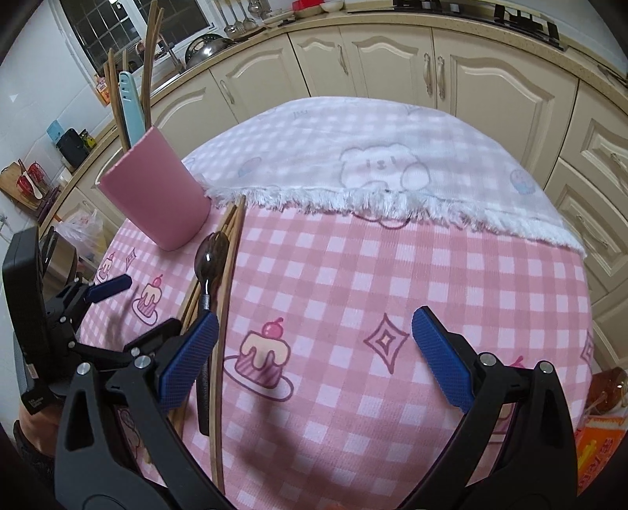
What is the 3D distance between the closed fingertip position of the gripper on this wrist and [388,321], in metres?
0.042

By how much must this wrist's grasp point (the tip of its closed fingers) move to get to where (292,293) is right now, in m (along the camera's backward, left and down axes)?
(-0.031, 0.017, -0.002)

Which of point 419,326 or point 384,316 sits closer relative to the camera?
point 419,326

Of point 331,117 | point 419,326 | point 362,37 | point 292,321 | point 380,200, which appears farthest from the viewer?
point 362,37

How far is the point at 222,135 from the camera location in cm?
33.9

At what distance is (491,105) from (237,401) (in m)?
0.749

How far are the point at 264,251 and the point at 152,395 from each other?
14.3cm

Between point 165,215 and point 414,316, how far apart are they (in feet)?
0.704

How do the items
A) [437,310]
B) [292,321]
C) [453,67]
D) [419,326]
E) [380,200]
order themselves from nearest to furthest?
[419,326]
[437,310]
[292,321]
[380,200]
[453,67]

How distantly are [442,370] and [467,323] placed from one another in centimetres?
5.2

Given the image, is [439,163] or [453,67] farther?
[453,67]

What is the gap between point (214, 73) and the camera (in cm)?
84.3

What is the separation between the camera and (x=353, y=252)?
0.536 feet

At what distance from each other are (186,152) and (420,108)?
1.123 m

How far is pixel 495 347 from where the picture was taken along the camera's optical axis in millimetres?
100

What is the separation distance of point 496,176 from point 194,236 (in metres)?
0.288

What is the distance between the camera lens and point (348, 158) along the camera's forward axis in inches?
8.41

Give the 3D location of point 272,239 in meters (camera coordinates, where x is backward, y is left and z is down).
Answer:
(-0.191, 0.035, -0.002)

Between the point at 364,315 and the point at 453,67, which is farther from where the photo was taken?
the point at 453,67

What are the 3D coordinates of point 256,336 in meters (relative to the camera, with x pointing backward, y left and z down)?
(-0.149, 0.040, 0.063)

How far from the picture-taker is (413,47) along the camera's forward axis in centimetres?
49.6

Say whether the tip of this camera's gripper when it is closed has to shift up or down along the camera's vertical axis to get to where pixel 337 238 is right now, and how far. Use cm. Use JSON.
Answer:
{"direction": "up", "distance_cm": 3.9}

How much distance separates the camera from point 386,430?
0.315 ft

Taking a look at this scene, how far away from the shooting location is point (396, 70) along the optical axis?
623 mm

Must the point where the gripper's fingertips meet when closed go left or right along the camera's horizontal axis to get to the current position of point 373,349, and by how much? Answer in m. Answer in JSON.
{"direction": "right", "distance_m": 0.031}

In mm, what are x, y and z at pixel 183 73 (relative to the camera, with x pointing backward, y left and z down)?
(-803, 618, -786)

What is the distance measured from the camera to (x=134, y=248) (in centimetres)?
25.4
